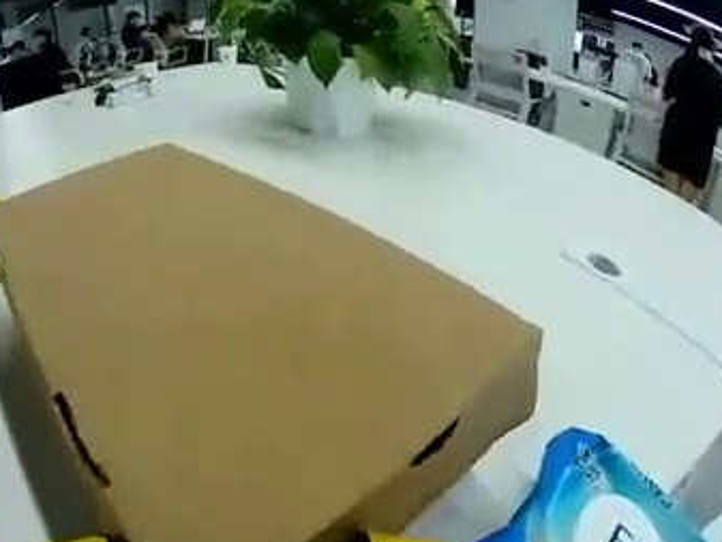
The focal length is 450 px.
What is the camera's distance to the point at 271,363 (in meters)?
0.131

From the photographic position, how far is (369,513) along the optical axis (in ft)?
0.337

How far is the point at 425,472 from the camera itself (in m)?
0.119

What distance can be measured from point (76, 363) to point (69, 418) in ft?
0.078

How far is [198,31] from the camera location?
5174 millimetres

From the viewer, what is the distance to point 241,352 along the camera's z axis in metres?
0.133

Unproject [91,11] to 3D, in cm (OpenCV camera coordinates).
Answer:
(-340.7, -392.4, 482.6)

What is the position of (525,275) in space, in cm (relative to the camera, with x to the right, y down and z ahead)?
(15.0, -0.1, 39.0)

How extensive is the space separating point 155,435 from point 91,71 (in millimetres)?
6295

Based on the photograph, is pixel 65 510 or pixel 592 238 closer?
pixel 65 510

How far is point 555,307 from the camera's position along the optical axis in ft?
1.161

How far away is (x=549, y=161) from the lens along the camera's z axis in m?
0.749

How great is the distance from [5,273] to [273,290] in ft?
0.421

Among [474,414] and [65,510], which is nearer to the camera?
[474,414]

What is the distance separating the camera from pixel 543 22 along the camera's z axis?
14.720ft

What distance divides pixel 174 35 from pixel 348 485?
6251 millimetres

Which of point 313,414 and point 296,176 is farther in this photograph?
point 296,176
